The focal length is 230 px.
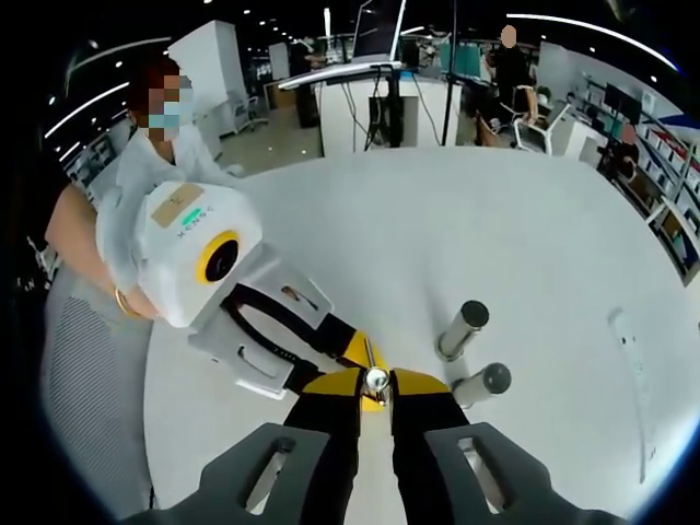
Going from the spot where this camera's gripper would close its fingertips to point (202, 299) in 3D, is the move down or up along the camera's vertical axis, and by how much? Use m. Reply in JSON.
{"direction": "up", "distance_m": 0.047}

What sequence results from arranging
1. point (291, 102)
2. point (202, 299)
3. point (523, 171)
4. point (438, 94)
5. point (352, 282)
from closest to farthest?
point (202, 299)
point (352, 282)
point (523, 171)
point (438, 94)
point (291, 102)

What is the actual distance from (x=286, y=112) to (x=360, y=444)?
450.7 centimetres

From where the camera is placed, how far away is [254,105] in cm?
294.4

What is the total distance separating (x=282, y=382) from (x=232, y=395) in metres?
0.093

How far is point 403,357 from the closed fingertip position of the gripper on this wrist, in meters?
0.059

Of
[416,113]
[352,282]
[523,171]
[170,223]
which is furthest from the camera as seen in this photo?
[416,113]

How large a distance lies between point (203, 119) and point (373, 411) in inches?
127.46

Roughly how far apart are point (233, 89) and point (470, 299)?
4.146 m

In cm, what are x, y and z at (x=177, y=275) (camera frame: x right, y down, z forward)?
(-6.9, 0.3, 6.5)

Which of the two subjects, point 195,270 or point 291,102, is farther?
point 291,102

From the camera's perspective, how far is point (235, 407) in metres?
0.149

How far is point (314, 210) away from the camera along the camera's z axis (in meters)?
0.302

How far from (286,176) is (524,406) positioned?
45.6 centimetres

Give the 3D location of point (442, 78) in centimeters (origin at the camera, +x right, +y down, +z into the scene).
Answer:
(64.3, -154.7, 134.7)

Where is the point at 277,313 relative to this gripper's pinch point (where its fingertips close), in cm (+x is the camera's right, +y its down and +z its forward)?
(-5.8, -3.3, 1.0)

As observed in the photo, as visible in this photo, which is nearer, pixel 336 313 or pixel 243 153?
pixel 336 313

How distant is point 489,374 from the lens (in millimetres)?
104

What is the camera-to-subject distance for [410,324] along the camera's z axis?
19.4 cm

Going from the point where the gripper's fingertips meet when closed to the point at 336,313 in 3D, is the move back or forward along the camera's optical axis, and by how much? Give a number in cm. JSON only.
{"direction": "forward", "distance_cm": 8.0}

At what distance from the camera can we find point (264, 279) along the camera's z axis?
135mm

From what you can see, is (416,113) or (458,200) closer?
(458,200)

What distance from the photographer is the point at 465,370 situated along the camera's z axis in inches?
6.43

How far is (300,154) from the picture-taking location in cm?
206.5

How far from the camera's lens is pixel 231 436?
0.131 m

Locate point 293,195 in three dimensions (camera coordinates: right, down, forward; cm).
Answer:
(-10.7, -10.9, 33.0)

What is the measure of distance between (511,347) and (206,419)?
0.284 meters
